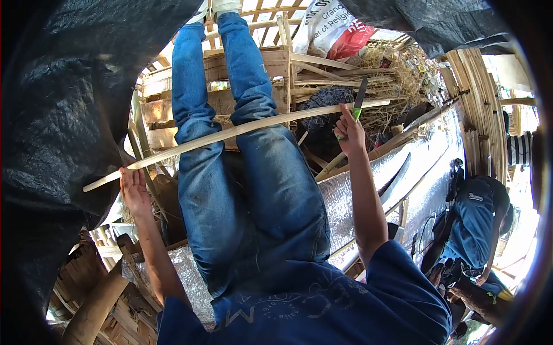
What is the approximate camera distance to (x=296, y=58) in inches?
28.74

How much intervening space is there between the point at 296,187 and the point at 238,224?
0.475 feet

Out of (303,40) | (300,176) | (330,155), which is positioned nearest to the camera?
(300,176)

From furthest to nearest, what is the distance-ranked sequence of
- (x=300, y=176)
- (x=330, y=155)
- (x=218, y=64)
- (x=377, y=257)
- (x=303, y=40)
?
(x=330, y=155) → (x=303, y=40) → (x=218, y=64) → (x=300, y=176) → (x=377, y=257)

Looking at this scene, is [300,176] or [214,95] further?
[214,95]

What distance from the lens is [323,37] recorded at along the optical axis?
2.031 ft

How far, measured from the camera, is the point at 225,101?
53.6 centimetres

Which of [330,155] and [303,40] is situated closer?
[303,40]

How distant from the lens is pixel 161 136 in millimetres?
595

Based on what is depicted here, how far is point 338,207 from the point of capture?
0.499 m

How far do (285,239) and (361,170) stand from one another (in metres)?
0.228

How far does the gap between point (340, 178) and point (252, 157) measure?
278 millimetres

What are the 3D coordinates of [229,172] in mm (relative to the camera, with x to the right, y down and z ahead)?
(-105, 7, 406)

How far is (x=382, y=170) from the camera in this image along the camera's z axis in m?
0.516

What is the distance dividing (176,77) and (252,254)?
18.25 inches

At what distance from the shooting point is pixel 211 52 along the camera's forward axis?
525 mm

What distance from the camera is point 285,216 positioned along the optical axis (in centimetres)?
34.6

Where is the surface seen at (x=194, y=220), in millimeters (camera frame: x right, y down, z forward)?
(-163, 103, 326)

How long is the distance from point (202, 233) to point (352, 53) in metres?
1.024

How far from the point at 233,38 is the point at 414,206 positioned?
2.942 ft

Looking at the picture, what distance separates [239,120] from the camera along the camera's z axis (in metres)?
0.410

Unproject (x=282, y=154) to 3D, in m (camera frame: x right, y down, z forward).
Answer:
(0.019, -0.033, 0.378)
